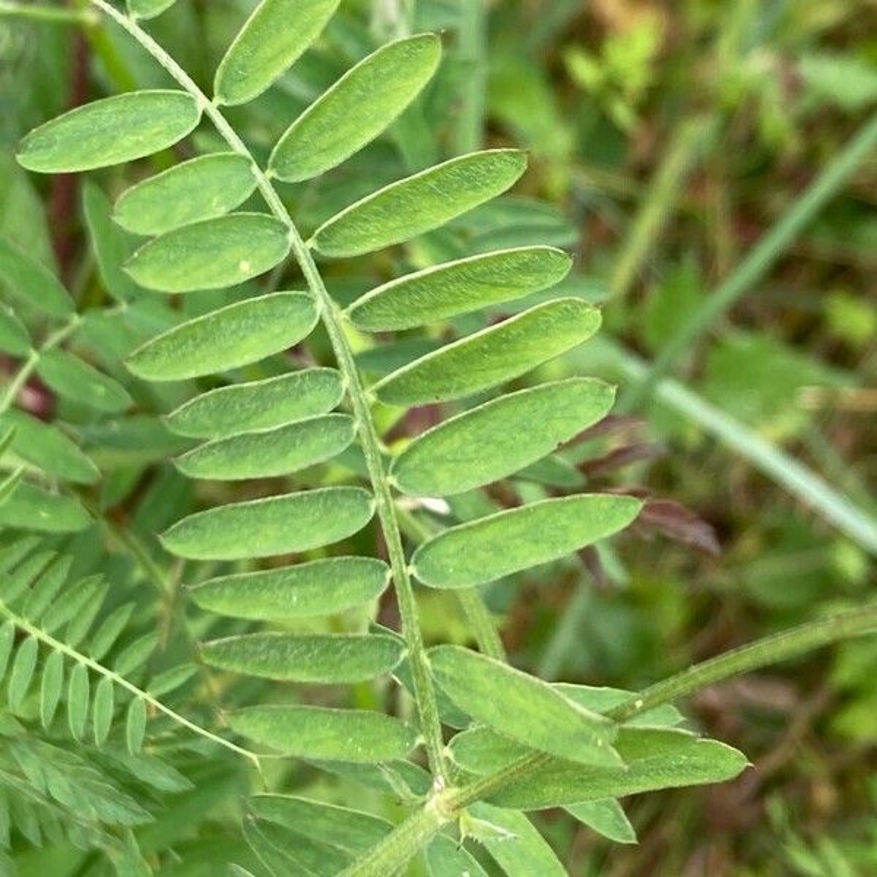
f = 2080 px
(1) Along whichever side is longest, how long is the green leaflet @ <519, 538>?
Solution: 2.2cm
(2) distance from camera to the green leaflet @ <519, 538>?
Solution: 19.5cm
(3) How wide does the green leaflet @ <519, 538> measure?
Solution: 0.6cm
